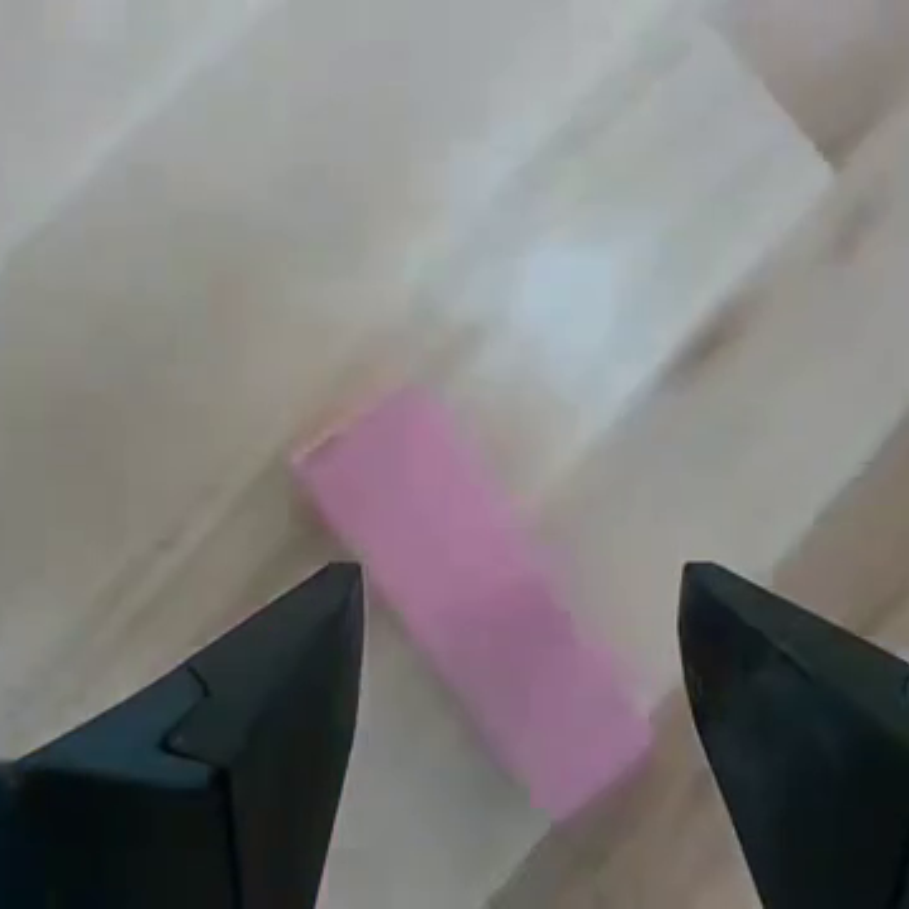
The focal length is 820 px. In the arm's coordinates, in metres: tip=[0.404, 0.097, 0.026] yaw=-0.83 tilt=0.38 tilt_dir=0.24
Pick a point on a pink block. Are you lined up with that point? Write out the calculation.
Pink block: at (412, 506)
Spot straight below the gripper: (478, 569)
Offset right in the picture ≈ -0.012 m
Offset up in the picture ≈ 0.011 m
Picture right, in the arm's axes = (cos(yaw), sin(yaw)) = (cos(-0.83), sin(-0.83)) = (0.675, -0.738)
Picture up, in the arm's axes = (-sin(yaw), cos(yaw)) = (0.738, 0.675)
Move = offset right × picture right + offset up × picture up = -0.012 × (0.675, -0.738) + 0.011 × (0.738, 0.675) = (0.000, 0.016) m
Target = tip + move = (0.404, 0.097) + (0.000, 0.016) = (0.404, 0.113) m
Length of the move = √(0.000² + 0.016²) = 0.016 m
Lined up (within 0.02 m)? 0.016 < 0.02, so yes
